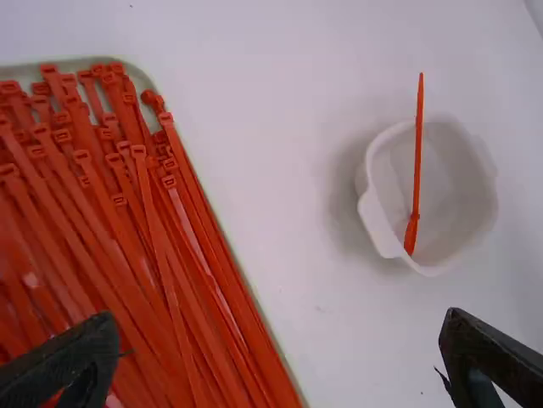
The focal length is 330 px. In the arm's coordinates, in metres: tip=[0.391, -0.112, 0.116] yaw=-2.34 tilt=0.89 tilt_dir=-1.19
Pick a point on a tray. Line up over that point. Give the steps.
Tray: pixel (147, 81)
Going straight down, the gripper lands at: (182, 325)
Gap right in the image ≈ -0.043 m
Gap up in the image ≈ 0.169 m
Image right, in the arm's axes = (cos(yaw), sin(yaw)) = (cos(-2.34), sin(-2.34)) = (-0.696, -0.718)
Image up, in the arm's axes = (-sin(yaw), cos(yaw)) = (0.718, -0.696)
Move = gap right × image right + gap up × image up = -0.043 × (-0.696, -0.718) + 0.169 × (0.718, -0.696) = (0.151, -0.087) m
Goal = tip + move = (0.391, -0.112) + (0.151, -0.087) = (0.542, -0.199) m
Length of the move = √(0.151² + (-0.087)²) = 0.174 m
Lined up to begin with (within 0.02 m)? 0.174 ≥ 0.02, so no
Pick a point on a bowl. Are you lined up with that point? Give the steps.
Bowl: pixel (370, 183)
Going straight down, the gripper lands at: (182, 325)
Gap right in the image ≈ 0.143 m
Gap up in the image ≈ 0.114 m
Image right, in the arm's axes = (cos(yaw), sin(yaw)) = (cos(-2.34), sin(-2.34)) = (-0.696, -0.718)
Image up, in the arm's axes = (-sin(yaw), cos(yaw)) = (0.718, -0.696)
Move = gap right × image right + gap up × image up = 0.143 × (-0.696, -0.718) + 0.114 × (0.718, -0.696) = (-0.018, -0.182) m
Goal = tip + move = (0.391, -0.112) + (-0.018, -0.182) = (0.373, -0.294) m
Length of the move = √((-0.018)² + (-0.182)²) = 0.183 m
Lined up (within 0.02 m)? 0.183 ≥ 0.02, so no
